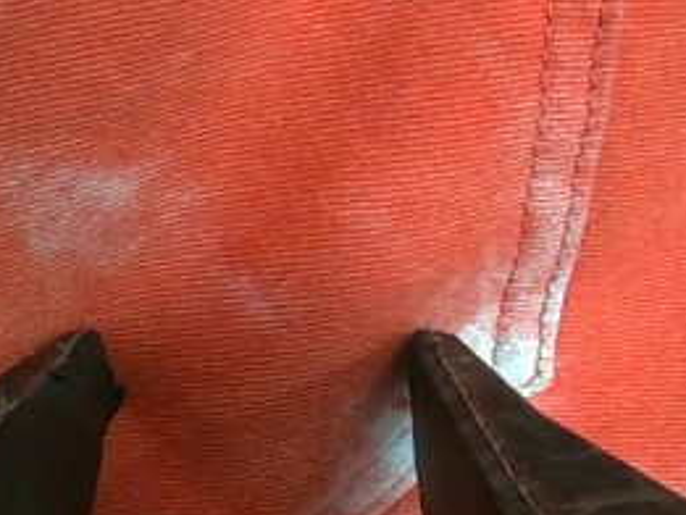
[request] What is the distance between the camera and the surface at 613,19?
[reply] Approx. 0.138 m.
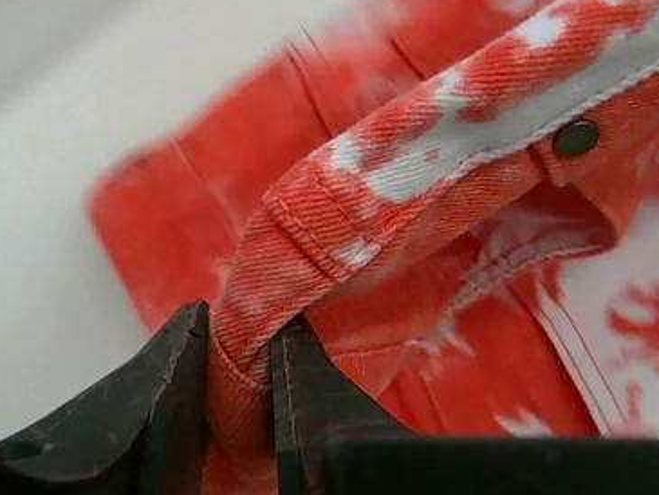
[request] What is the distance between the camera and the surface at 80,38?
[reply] Approx. 0.280 m.
